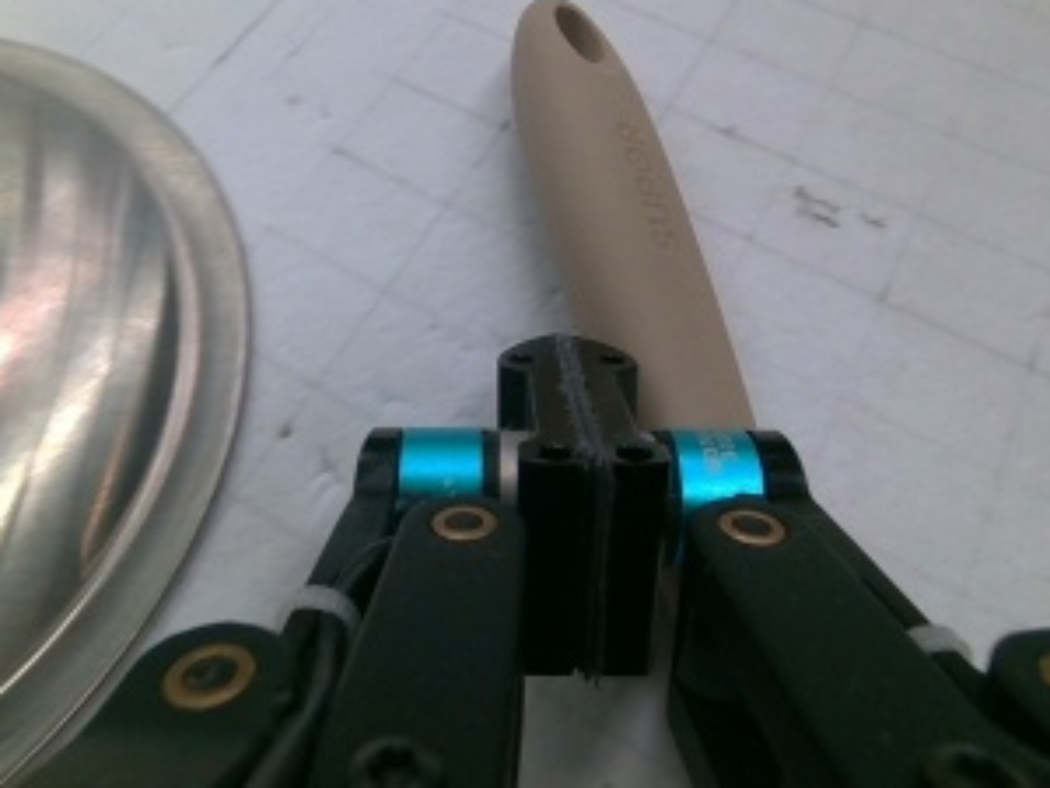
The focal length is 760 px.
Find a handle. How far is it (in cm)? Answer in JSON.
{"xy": [642, 302], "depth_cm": 9.4}
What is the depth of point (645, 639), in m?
0.07
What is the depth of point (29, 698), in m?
0.10
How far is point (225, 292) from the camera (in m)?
0.12
